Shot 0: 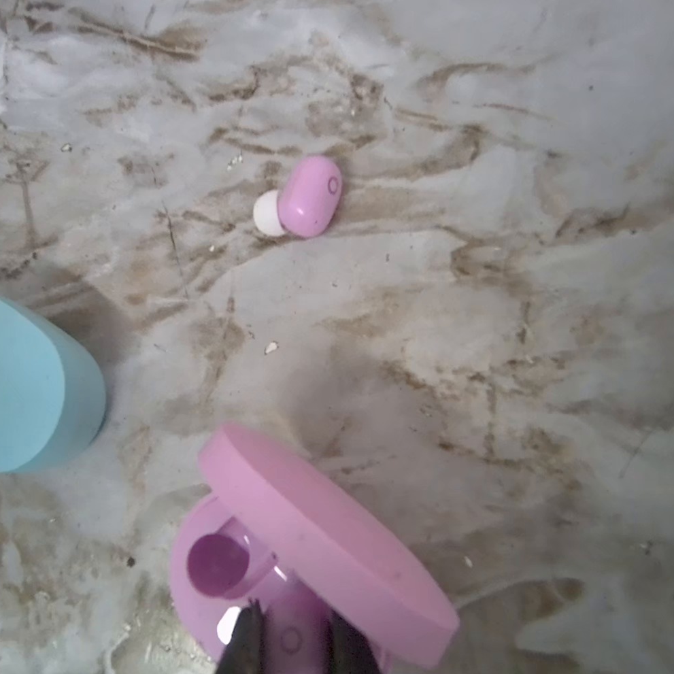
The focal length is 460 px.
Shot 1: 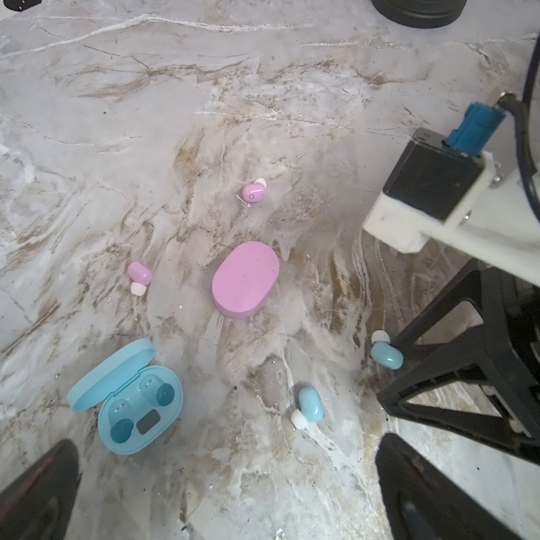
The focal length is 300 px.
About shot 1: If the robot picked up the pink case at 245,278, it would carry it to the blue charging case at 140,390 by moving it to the left in the frame.
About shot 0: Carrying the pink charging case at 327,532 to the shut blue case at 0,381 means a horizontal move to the left in the frame.
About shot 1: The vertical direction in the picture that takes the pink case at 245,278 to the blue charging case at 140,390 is down.
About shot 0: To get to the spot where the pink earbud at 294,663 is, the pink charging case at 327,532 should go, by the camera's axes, 0.5 centimetres left, 2.4 centimetres down and 0.6 centimetres forward.
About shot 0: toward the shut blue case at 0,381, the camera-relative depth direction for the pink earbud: farther
